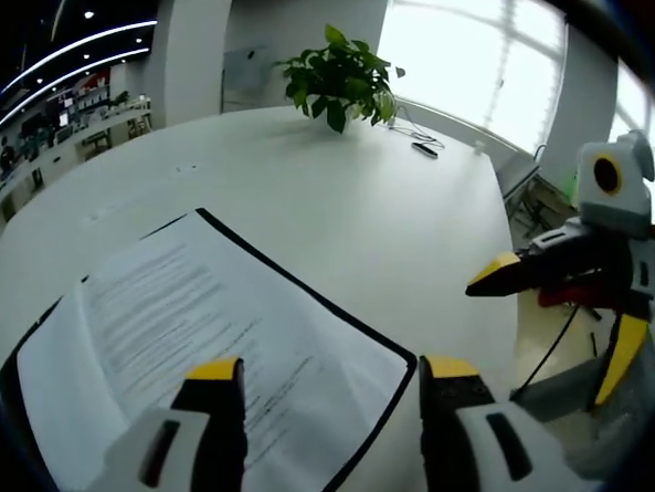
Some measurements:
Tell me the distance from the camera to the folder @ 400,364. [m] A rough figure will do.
Roughly 0.16 metres from the viewpoint.
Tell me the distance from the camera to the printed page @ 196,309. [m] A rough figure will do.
Roughly 0.17 metres from the viewpoint.
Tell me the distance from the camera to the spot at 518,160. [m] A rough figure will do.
Roughly 0.68 metres from the viewpoint.
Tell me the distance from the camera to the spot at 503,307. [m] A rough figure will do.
Roughly 0.23 metres from the viewpoint.
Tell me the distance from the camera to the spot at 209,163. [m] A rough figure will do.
Roughly 0.42 metres from the viewpoint.
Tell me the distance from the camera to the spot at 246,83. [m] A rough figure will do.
Roughly 2.44 metres from the viewpoint.
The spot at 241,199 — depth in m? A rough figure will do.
Close to 0.32 metres.
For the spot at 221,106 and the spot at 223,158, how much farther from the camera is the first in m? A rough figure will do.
Close to 2.34 metres.
